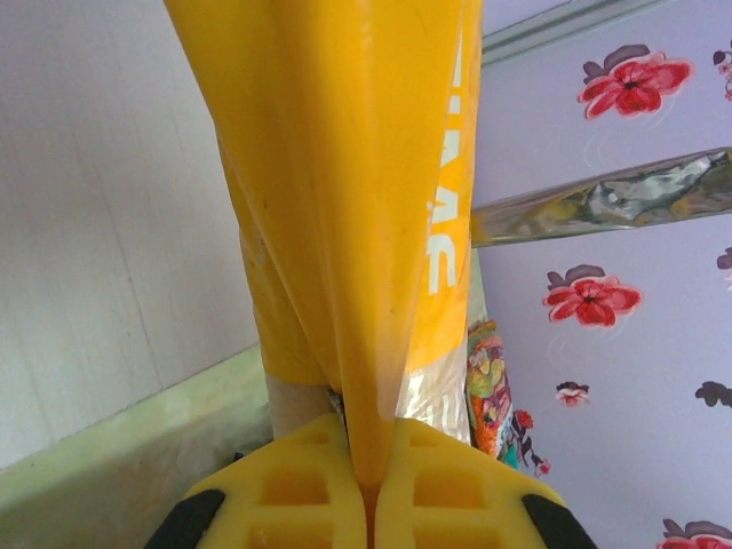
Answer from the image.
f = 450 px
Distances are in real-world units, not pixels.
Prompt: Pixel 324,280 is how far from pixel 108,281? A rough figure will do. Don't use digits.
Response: Eighteen centimetres

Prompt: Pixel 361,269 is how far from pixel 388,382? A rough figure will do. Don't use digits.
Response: Two centimetres

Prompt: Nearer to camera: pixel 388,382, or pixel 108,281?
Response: Pixel 388,382

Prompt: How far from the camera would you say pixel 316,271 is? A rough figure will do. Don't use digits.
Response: Seven centimetres

